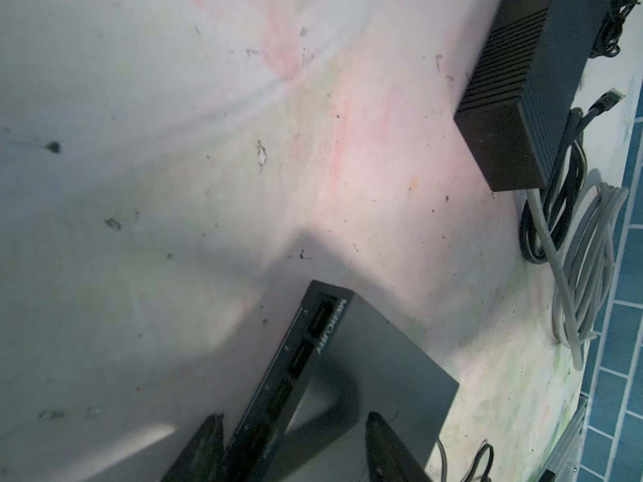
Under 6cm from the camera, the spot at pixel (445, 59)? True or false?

False

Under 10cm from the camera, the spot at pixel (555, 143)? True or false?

False

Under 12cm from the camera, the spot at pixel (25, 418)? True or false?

True

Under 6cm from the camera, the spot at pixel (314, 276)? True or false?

False

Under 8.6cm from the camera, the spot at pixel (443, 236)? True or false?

False

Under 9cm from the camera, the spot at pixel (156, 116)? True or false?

True

